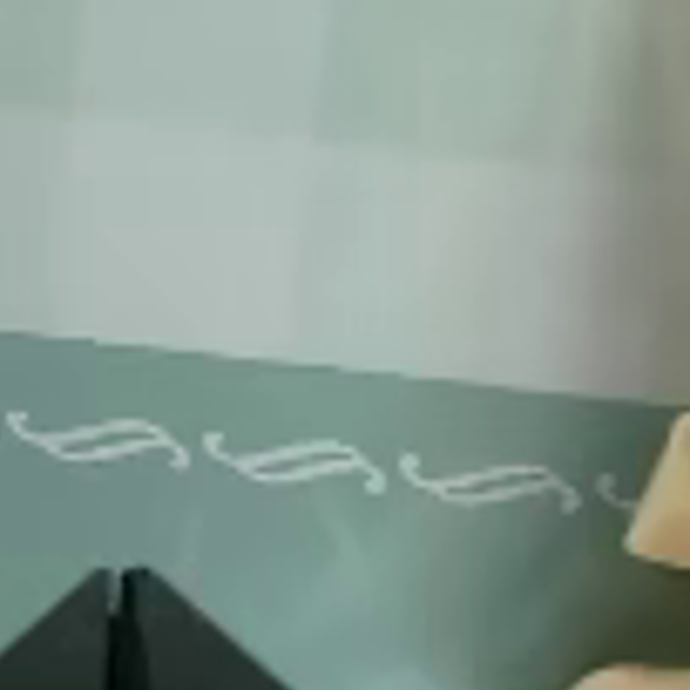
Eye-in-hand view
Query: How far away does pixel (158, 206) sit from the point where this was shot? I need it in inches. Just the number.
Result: 11.0
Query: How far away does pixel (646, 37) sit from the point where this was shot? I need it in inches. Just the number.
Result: 10.9
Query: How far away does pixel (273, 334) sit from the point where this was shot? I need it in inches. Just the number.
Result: 11.5
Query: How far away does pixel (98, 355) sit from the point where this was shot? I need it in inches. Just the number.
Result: 11.4
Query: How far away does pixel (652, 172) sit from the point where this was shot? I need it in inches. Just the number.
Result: 11.4
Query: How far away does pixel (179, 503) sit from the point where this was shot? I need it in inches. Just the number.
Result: 12.0
